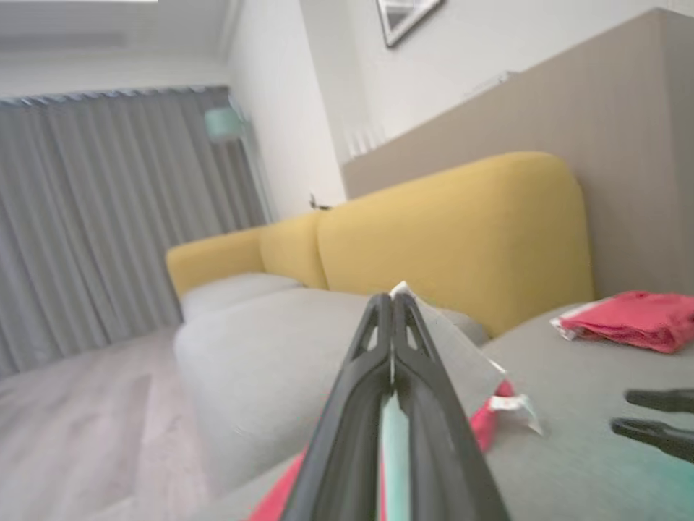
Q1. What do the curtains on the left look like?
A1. Grey with vertical folds

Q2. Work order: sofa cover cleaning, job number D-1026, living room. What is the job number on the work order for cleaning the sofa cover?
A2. The job number is D-1026.

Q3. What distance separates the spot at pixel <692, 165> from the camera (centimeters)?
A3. 66.8 centimeters

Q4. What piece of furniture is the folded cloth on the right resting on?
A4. Sofa

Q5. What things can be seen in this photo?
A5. There is a yellow and grey sofa, red and white cloths, grey curtains, a lamp, a framed picture on the wall and dark gripper fingers.

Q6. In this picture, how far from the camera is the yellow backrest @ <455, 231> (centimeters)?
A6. 82.5 centimeters

